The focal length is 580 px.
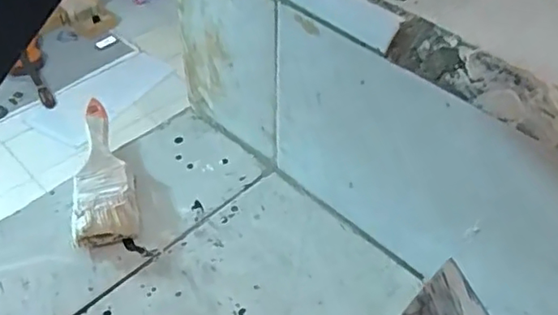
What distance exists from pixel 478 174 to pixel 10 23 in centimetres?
29.1

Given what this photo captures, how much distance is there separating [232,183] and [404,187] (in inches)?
6.59

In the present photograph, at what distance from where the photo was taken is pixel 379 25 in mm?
357

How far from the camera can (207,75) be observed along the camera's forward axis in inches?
21.41

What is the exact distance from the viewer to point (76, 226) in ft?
1.542

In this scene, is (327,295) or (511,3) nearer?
(511,3)

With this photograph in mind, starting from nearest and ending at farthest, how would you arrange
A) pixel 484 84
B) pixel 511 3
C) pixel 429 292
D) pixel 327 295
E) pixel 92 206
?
pixel 429 292 < pixel 484 84 < pixel 511 3 < pixel 327 295 < pixel 92 206

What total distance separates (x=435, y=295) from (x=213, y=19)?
0.995ft

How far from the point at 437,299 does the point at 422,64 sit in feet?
0.464

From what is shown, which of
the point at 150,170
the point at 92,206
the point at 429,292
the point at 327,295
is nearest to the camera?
the point at 429,292

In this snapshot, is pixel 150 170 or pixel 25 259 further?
pixel 150 170

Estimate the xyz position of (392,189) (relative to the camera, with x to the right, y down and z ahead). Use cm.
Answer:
(8.3, 2.4, 42.5)

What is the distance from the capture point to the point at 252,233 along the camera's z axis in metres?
0.480

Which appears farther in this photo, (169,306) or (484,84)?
(169,306)

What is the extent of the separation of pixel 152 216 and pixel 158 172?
0.057 meters

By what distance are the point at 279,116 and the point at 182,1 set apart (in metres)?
0.131

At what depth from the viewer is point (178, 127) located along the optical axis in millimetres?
581

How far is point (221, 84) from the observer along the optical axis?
52.8 centimetres

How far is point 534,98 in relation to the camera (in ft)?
1.012

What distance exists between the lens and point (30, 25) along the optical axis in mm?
343

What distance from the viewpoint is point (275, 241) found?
1.546ft

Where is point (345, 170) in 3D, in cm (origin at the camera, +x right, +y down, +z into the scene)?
(5.2, 1.0, 45.2)

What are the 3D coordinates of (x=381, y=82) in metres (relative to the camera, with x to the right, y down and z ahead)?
(0.066, -0.048, 0.371)
